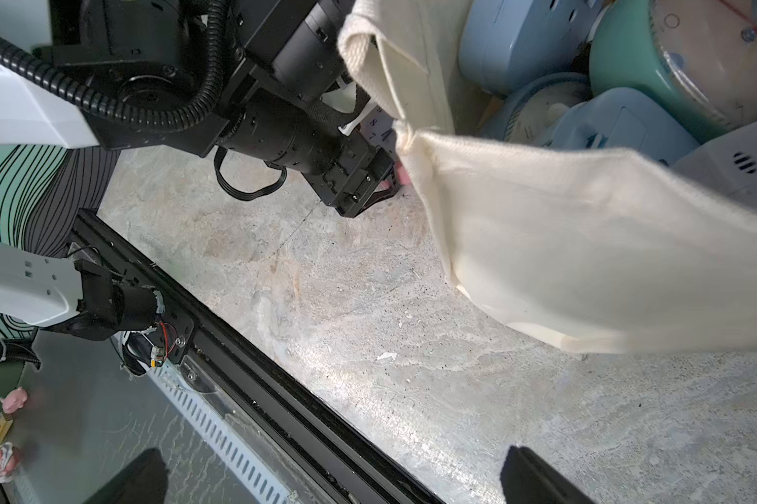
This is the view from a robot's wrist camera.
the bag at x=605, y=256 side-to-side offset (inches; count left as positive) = -3.8
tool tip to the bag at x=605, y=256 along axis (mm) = 48
